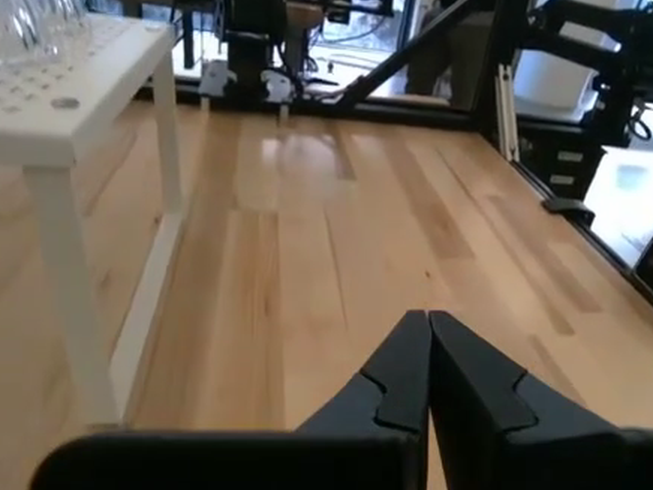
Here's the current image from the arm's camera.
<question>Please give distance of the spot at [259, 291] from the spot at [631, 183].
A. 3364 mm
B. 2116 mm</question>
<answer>A.</answer>
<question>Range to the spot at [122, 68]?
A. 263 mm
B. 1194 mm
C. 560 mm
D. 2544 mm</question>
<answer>A.</answer>
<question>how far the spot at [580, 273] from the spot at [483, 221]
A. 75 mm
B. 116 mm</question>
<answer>B.</answer>
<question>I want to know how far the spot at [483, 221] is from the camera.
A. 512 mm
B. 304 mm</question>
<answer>A.</answer>
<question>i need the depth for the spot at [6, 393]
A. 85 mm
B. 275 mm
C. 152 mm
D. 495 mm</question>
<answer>B.</answer>
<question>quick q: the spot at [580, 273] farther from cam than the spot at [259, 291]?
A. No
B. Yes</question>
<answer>B.</answer>
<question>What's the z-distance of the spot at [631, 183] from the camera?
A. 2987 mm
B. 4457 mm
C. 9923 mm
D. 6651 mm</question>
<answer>A.</answer>
